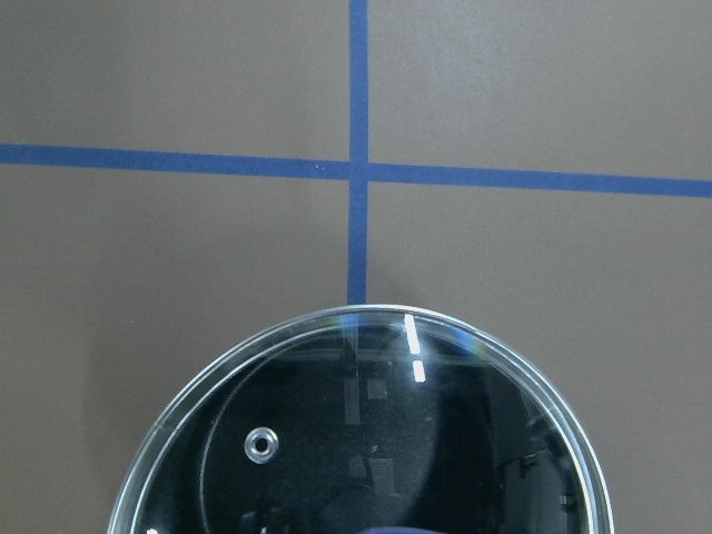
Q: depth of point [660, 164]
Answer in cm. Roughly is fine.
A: 30 cm.
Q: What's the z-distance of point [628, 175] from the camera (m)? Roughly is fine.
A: 0.30 m.
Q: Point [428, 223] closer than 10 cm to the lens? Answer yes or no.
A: No.
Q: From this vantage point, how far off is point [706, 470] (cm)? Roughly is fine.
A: 29 cm.
